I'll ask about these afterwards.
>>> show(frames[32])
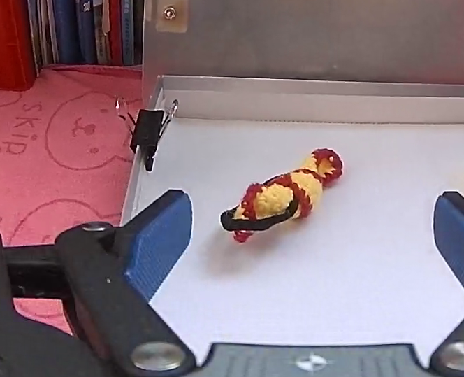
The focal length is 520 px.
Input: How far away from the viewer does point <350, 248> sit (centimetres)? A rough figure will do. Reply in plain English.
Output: Seen from the camera, point <350, 248> lies at a depth of 28 cm.
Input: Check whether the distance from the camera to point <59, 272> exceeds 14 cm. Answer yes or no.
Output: no
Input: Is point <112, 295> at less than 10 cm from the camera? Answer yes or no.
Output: yes
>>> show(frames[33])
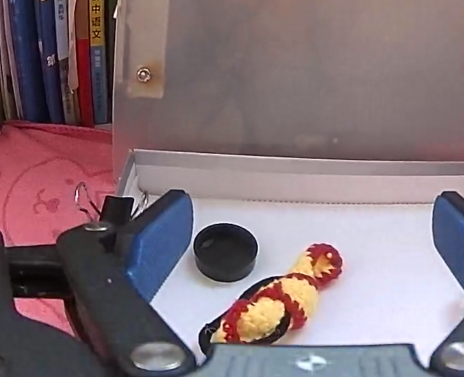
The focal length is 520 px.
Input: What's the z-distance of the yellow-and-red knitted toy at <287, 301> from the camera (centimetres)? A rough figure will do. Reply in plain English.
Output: The distance between the lens and the yellow-and-red knitted toy at <287, 301> is 24 cm.
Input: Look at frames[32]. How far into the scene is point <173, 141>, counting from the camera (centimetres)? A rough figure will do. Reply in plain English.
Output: The estimated depth of point <173, 141> from the camera is 34 cm.
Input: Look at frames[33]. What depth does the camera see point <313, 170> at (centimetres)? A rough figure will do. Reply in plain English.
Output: The distance from the camera to point <313, 170> comes out to 30 cm.
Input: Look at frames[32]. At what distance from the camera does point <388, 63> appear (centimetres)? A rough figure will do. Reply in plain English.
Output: Measured from the camera, point <388, 63> is 35 cm away.
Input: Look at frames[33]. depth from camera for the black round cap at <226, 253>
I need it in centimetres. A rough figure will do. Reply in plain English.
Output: The range from the camera to the black round cap at <226, 253> is 27 cm.
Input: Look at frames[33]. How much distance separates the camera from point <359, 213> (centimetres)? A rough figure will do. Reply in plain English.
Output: Along the camera's viewing axis, point <359, 213> is 31 cm out.
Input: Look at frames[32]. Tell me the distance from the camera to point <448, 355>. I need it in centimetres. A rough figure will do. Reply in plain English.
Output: Point <448, 355> sits 6 cm from the camera.
